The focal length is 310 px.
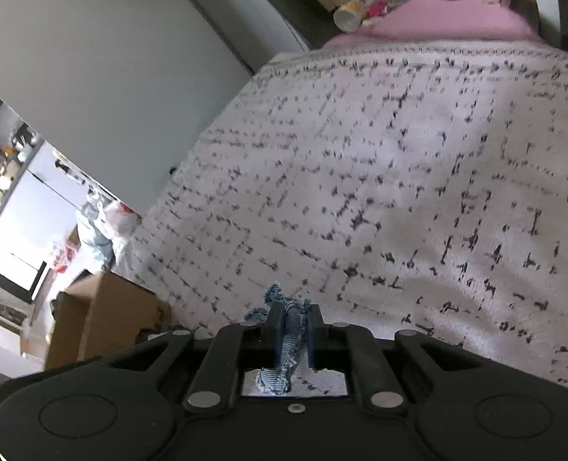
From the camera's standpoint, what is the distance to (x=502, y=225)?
0.170m

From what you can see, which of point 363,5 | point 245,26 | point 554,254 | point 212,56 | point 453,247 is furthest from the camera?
point 212,56

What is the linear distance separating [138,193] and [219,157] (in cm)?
106.9

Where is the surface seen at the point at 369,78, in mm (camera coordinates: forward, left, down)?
(335, -101, -185)

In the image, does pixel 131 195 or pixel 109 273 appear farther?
pixel 131 195

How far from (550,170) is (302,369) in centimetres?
23.5

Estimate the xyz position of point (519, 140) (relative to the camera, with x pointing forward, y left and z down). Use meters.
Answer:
(0.189, -0.188, -0.073)

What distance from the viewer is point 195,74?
1.326m

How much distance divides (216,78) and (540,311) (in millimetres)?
1586

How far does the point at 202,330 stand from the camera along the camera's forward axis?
11.40 inches

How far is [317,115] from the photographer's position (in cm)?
35.8

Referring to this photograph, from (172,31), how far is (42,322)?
2.368m

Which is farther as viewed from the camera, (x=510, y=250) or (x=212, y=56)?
(x=212, y=56)

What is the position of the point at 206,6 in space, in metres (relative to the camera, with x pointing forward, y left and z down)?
(1.161, 0.379, -1.064)

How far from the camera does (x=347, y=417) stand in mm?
51

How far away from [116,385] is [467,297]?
0.182m

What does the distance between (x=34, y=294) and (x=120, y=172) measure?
7.480 feet

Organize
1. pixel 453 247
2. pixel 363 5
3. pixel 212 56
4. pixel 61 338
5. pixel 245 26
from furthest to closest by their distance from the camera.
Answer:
pixel 212 56
pixel 245 26
pixel 363 5
pixel 61 338
pixel 453 247

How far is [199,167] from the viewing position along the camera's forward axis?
45.8 centimetres

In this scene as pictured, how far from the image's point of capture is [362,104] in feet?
1.054

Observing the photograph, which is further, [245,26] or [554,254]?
[245,26]

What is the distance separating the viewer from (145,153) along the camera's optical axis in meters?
1.299

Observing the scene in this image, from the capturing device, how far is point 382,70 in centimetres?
33.0
